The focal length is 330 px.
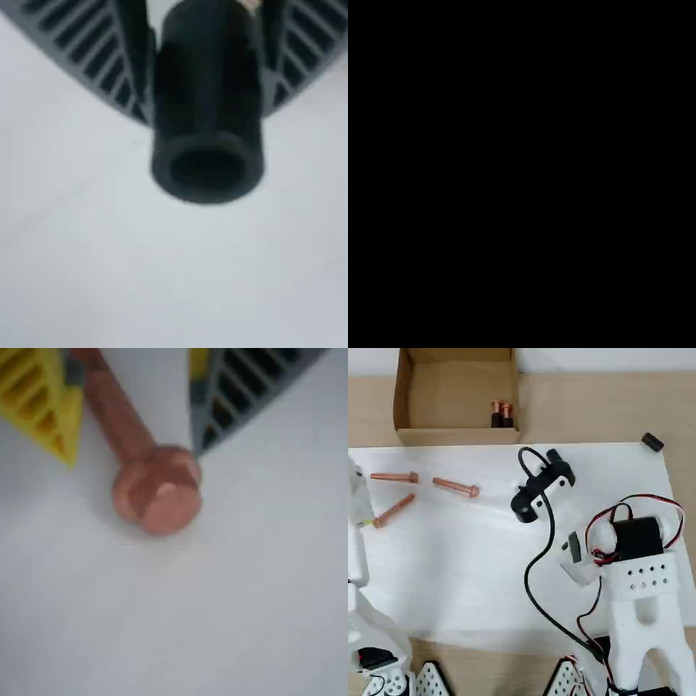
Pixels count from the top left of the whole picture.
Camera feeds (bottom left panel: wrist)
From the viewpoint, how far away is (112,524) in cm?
16.6

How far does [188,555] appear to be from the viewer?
17.6 cm

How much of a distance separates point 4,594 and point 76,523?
0.204ft

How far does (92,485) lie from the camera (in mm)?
155

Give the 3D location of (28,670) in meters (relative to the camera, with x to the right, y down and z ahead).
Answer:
(-0.092, 0.094, 0.211)

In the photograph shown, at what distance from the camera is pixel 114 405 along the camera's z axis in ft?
0.418

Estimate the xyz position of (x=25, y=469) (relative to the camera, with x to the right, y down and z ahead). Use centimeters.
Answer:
(-6.7, -2.4, 15.0)

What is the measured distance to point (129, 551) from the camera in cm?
17.3

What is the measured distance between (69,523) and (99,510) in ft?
0.056

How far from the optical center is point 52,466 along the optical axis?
0.492ft

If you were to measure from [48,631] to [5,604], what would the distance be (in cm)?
2.9

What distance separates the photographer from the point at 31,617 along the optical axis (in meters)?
0.191

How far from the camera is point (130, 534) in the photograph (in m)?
0.168

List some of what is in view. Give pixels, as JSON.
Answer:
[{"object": "copper bolt", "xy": [156, 492]}]
